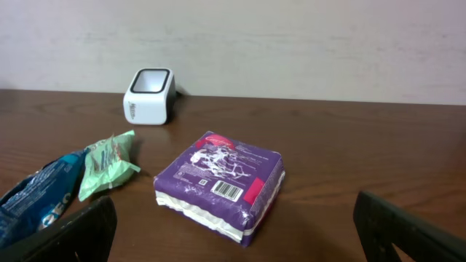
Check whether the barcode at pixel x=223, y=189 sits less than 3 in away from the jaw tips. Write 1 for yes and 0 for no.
0
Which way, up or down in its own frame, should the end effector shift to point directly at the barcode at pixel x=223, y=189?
down
